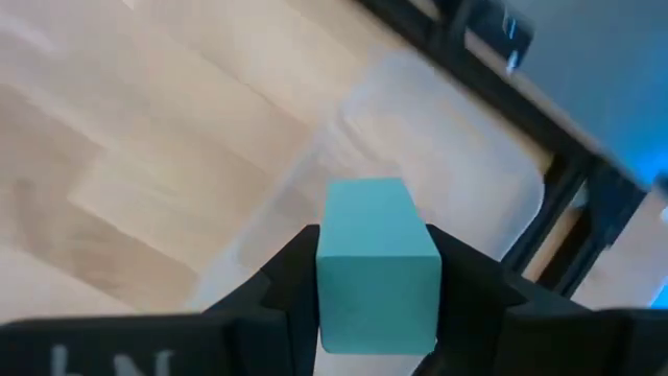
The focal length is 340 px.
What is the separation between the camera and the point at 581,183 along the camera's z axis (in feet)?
0.88

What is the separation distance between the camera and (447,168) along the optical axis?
0.920 feet

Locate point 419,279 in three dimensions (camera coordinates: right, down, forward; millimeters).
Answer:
(20, 22, 79)

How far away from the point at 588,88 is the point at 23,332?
1.262 ft

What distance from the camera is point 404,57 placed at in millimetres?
269

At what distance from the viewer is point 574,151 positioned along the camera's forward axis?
267 millimetres

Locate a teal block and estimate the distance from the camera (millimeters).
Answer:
(376, 256), 79 millimeters

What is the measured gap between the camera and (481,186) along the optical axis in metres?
0.28

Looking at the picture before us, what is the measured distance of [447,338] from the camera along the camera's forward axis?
0.08 meters

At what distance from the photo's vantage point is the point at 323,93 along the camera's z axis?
10.33 inches

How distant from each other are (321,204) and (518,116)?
172 millimetres

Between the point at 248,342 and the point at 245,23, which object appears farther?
the point at 245,23

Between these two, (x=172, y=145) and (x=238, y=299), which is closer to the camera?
(x=238, y=299)

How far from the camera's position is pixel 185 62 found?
0.24 metres

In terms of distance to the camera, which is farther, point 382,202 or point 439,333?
point 382,202

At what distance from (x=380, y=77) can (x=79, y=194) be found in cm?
24.1

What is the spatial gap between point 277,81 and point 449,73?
0.454ft

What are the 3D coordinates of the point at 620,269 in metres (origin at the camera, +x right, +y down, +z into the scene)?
(0.254, 0.075, 0.293)

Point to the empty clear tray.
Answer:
(438,198)
